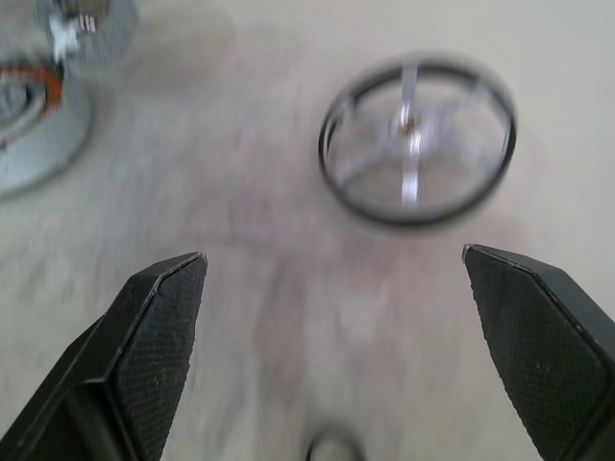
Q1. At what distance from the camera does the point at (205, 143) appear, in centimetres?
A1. 21.7 centimetres.

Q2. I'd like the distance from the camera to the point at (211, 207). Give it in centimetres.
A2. 19.1 centimetres.

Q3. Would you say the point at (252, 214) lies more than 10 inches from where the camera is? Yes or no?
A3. No.

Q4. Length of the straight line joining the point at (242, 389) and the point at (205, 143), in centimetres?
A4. 13.7 centimetres.

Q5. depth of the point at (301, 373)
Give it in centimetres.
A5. 14.4 centimetres.

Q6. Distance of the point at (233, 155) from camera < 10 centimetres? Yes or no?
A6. No.

